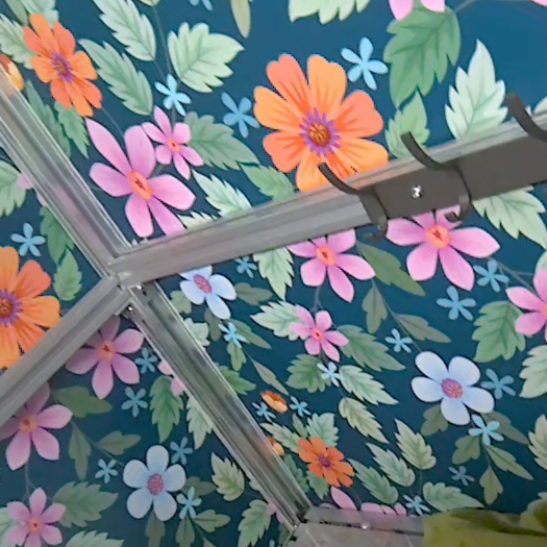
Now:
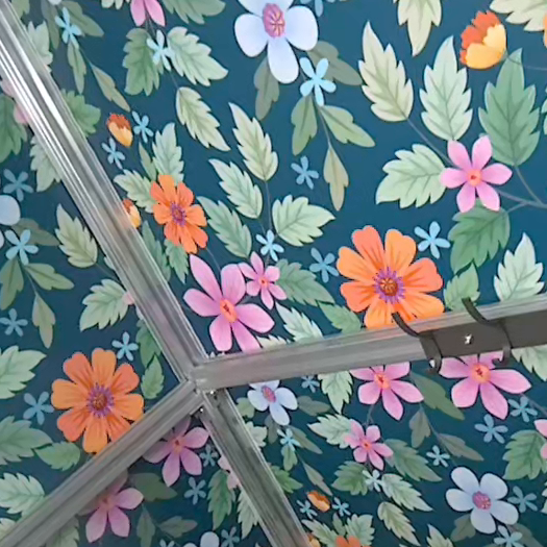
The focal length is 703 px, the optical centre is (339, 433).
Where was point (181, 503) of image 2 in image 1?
[119, 417]
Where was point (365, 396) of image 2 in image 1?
[309, 276]
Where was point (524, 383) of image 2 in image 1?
[491, 244]
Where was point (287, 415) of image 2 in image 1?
[226, 307]
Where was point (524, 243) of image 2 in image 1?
[479, 54]
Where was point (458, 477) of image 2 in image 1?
[424, 363]
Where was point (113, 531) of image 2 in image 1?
[40, 455]
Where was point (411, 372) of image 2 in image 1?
[357, 242]
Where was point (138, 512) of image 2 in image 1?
[67, 431]
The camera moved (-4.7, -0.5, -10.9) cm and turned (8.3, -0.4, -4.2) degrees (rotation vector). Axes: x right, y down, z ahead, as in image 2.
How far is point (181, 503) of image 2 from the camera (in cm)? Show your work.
In image 1: (119, 417)
Lens distortion: small
Corrected for the turn = (119, 417) rotated by (-8.3, 0.4, 4.2) degrees = (121, 503)
Disparity in x = 121 - 181 = -60 px
Pixels from centre = 121 - 339 = -218 px
Depth = (focal length * move right - pixels from centre * move ahead) / disparity = (703 * (-4.7) - (-218) * (-10.9)) / (-60) = (-3304.1 - 2376.2) / (-60) = -5680.3 / (-60) = 94.7 cm
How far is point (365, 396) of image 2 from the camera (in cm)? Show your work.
In image 1: (309, 276)
Lens distortion: small, but non-square pixels can throw off triangulation
Depth: about 81.4 cm
